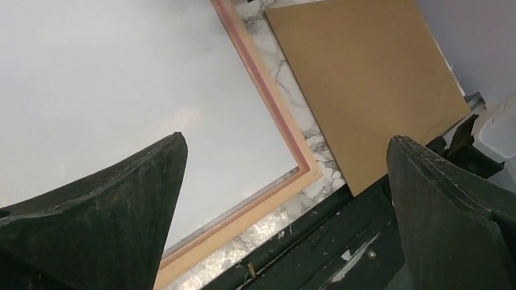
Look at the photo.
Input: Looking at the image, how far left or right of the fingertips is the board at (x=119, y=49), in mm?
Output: Left 204 mm.
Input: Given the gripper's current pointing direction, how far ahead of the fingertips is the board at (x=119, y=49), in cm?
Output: 23.9 cm.
